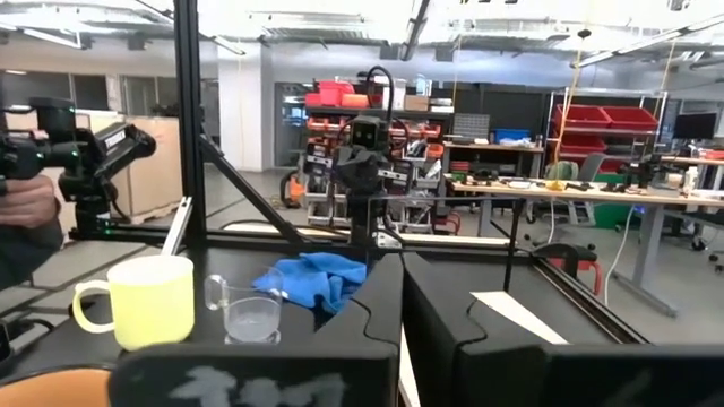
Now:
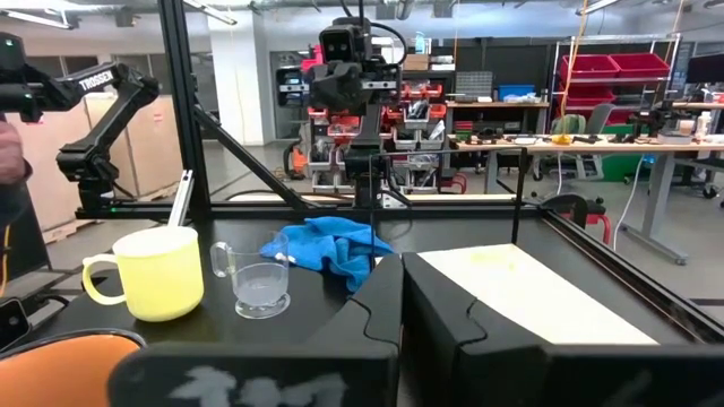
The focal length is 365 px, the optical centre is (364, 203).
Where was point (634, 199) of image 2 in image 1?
[624, 248]
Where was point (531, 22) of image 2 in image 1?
[527, 71]
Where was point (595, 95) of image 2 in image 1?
[588, 144]
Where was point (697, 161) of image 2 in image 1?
[686, 213]
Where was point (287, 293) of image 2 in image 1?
[278, 330]
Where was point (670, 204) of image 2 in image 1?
[660, 254]
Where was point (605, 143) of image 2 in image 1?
[597, 191]
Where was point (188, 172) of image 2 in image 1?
[187, 199]
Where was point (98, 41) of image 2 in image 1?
[109, 62]
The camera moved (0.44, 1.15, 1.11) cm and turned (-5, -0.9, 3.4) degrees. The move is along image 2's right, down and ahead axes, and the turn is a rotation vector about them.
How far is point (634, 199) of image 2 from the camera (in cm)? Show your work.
Same point in image 1: (624, 248)
Lens distortion: small
Corrected for the turn = (624, 248) rotated by (5, 0.9, -3.4) degrees = (633, 201)
Parallax in y = 201 - 199 = 2 px, too small to triangulate
Depth by eye ≈ 320.1 cm
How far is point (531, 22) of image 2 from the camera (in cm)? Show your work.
Same point in image 1: (527, 71)
Lens distortion: small
Corrected for the turn = (527, 71) rotated by (5, 0.9, -3.4) degrees = (531, 22)
Parallax in x = 531 - 531 = 0 px, too small to triangulate
Depth by eye ≈ 414.1 cm
